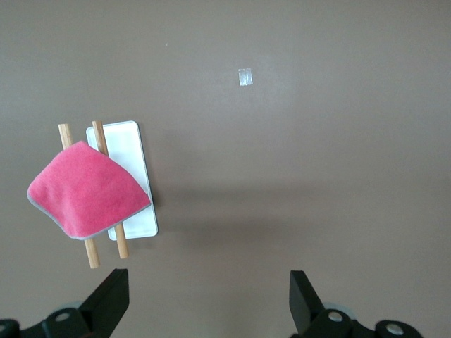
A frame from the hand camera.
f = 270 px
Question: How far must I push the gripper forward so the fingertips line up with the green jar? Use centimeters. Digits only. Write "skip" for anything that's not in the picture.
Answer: skip

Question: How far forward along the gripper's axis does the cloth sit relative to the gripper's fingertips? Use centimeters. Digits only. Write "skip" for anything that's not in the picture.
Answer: 25.7

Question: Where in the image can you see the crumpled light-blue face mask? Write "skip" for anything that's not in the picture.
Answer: skip

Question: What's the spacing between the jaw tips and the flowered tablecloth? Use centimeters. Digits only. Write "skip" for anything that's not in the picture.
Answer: skip

